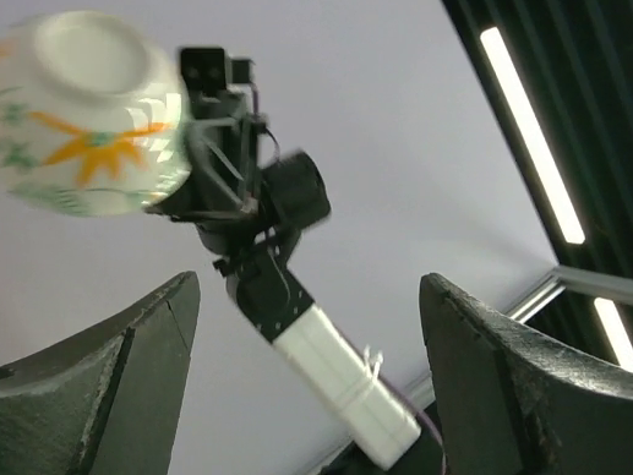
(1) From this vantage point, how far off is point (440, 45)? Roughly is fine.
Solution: Roughly 87 cm
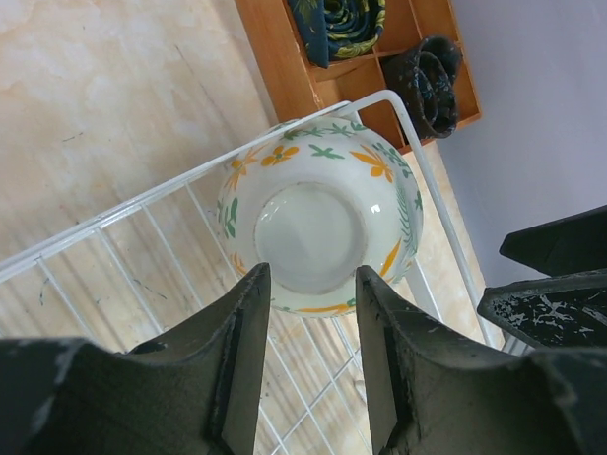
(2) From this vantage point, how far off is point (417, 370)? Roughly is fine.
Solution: Roughly 6 cm
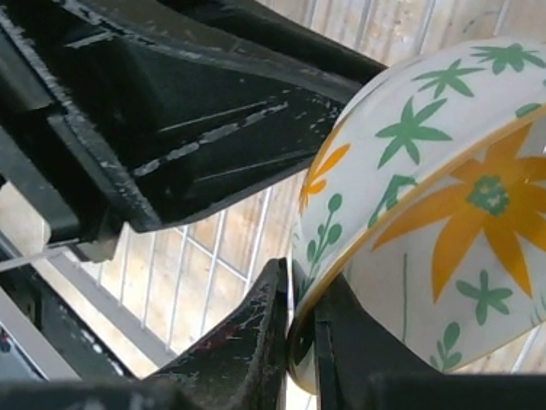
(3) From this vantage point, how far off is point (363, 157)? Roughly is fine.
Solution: Roughly 11 cm
